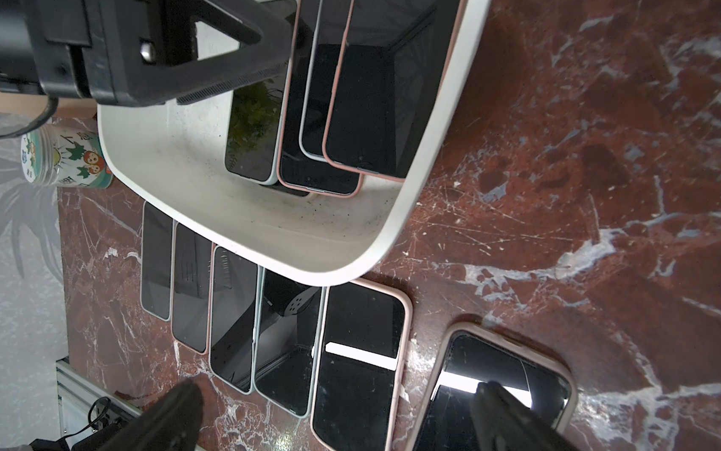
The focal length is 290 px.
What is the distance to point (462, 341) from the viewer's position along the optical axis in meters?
0.21

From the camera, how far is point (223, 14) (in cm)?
15.1

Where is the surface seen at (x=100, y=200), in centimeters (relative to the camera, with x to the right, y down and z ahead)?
(-44.3, -4.0, 45.1)

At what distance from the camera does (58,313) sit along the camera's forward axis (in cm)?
57.4

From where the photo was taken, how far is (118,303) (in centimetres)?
44.1

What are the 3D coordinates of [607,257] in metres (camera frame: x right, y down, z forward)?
(0.146, 0.018, 0.184)

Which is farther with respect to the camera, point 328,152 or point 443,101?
point 328,152

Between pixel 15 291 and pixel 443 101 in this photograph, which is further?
pixel 15 291

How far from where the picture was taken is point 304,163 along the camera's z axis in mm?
236

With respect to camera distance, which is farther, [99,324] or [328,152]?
[99,324]

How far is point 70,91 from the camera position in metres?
0.11

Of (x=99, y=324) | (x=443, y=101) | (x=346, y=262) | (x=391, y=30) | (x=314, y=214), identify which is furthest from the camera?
(x=99, y=324)

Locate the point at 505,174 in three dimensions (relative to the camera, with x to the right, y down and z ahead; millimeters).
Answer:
(97, -32, 203)

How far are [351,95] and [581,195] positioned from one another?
0.16 meters

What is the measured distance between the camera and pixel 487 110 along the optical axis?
205mm

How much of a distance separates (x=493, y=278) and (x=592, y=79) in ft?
0.41

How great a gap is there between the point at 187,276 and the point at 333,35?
0.30m

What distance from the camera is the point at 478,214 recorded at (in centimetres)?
21.1

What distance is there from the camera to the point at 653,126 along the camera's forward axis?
17.3 centimetres

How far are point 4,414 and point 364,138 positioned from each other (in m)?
0.87

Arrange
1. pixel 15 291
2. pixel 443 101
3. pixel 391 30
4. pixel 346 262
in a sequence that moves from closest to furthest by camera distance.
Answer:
pixel 443 101 < pixel 346 262 < pixel 391 30 < pixel 15 291

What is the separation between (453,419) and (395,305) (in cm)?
8.7

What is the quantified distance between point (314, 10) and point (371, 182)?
0.13 metres
